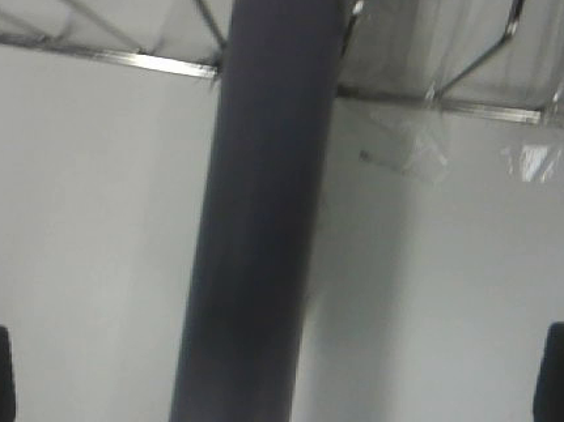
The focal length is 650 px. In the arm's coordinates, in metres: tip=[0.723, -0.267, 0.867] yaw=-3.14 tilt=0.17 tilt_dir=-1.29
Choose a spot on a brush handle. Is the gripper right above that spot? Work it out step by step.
Brush handle: pixel (257, 237)
Going straight down, the gripper lands at: (279, 300)
Offset right in the picture ≈ -0.005 m
Offset up in the picture ≈ 0.014 m
Picture right, in the arm's axes = (cos(yaw), sin(yaw)) = (cos(-3.14), sin(-3.14)) = (-1.000, -0.002)
Picture up, in the arm's axes = (-sin(yaw), cos(yaw)) = (0.002, -1.000)
Move = offset right × picture right + offset up × picture up = -0.005 × (-1.000, -0.002) + 0.014 × (0.002, -1.000) = (0.005, -0.014) m
Target = tip + move = (0.723, -0.267) + (0.005, -0.014) = (0.728, -0.281) m
Distance to move = √(0.005² + (-0.014)²) = 0.015 m
Lined up (within 0.02 m)? 0.015 < 0.02, so yes
